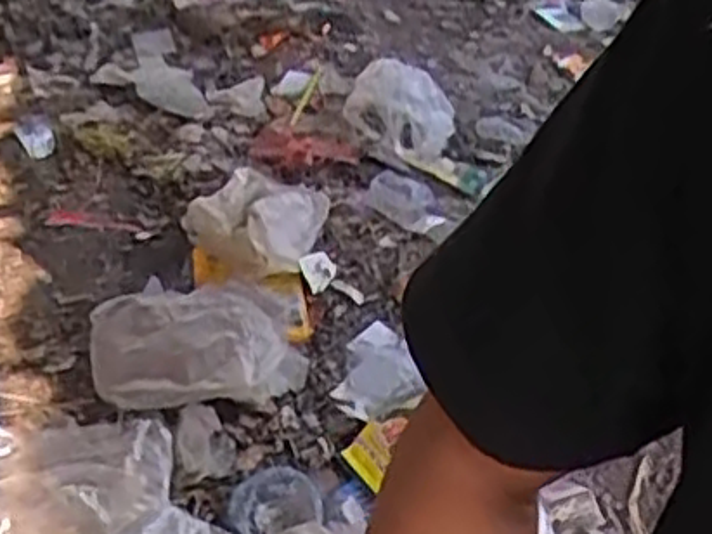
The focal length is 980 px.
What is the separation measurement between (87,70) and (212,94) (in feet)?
0.75

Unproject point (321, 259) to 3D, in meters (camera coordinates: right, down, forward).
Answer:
(-0.043, -0.010, 1.225)

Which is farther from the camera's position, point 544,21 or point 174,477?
point 544,21

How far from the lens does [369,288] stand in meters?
1.20

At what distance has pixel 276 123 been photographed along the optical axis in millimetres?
1504

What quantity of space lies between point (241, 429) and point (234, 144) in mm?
564

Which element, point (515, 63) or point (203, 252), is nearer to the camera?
point (203, 252)

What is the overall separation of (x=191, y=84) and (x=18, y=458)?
818mm

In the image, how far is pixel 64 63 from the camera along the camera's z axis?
1.69 m

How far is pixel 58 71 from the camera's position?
1.65 m

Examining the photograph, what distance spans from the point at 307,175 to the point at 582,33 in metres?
0.76

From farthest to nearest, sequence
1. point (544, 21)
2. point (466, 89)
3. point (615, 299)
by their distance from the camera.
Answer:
point (544, 21) > point (466, 89) > point (615, 299)

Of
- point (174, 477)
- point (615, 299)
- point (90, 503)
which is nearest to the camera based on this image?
point (615, 299)

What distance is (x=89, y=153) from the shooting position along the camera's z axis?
1.41 metres

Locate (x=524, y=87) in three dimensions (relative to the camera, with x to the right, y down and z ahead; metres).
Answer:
(0.288, -0.307, 1.669)

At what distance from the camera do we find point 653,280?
12.15 inches

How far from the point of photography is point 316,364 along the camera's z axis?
1096 millimetres

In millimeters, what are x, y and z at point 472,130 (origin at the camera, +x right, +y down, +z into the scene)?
(182, -214, 1533)

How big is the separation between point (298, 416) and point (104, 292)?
294 mm

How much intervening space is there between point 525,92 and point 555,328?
4.514 feet

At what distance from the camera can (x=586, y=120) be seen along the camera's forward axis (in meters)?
0.33

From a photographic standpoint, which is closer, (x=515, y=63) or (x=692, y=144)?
(x=692, y=144)

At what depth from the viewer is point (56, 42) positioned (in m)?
1.75
